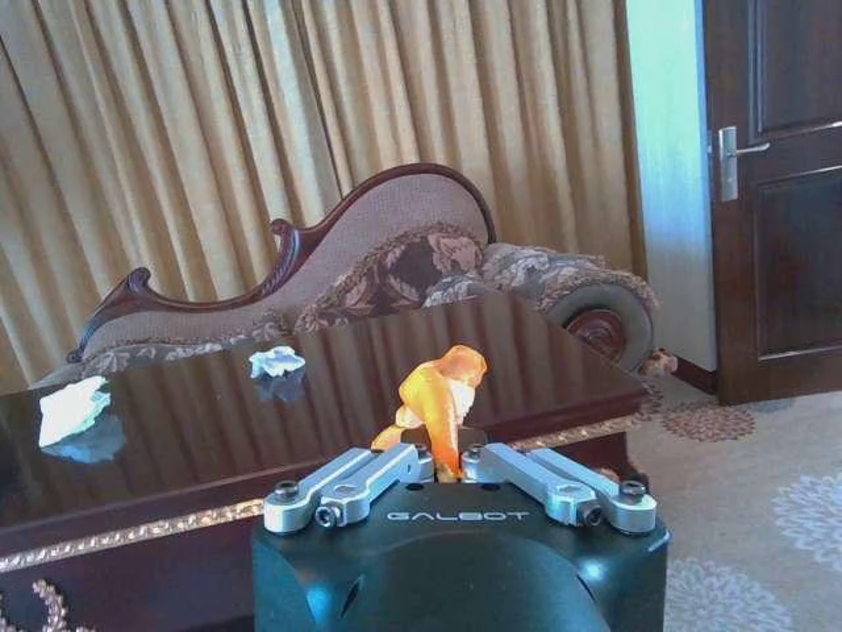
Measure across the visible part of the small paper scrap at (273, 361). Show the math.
Physical size ≈ 6.1 cm
Opposite edges: (251, 369), (296, 355)
Apparent size = √((296 − 251)² + (369 − 355)²) = 47 px
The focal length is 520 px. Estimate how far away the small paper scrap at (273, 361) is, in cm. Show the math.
Distance = focal length × physical size / apparent size = 520 × 6.1 / 47 = 67.5 cm
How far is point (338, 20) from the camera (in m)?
2.311
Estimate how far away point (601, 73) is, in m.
2.509
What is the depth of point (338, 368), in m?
0.657
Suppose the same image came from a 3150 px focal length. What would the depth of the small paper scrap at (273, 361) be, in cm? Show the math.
Distance = focal length × physical size / apparent size = 3150 × 6.1 / 47 = 408.8 cm
